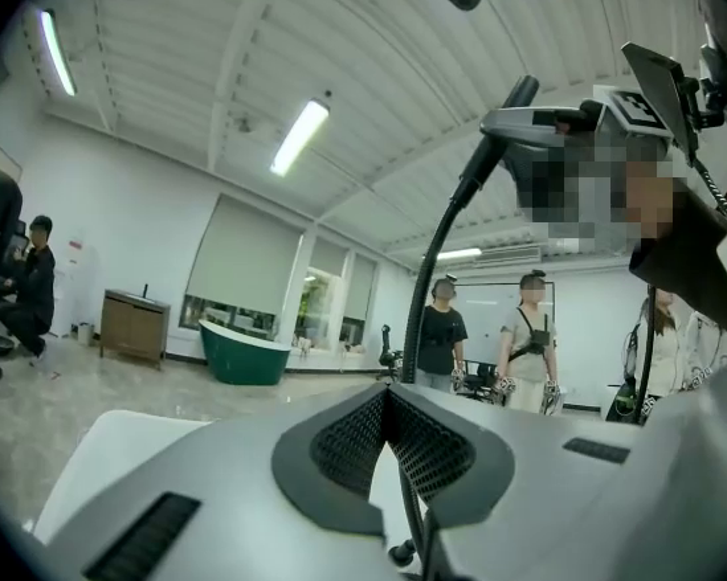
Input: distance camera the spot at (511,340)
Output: 107.4cm.
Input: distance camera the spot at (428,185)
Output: 224.5cm.
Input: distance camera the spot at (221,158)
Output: 221.1cm.
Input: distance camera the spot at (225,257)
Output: 274.4cm.
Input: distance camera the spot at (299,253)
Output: 341.0cm.
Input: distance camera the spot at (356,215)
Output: 332.4cm.
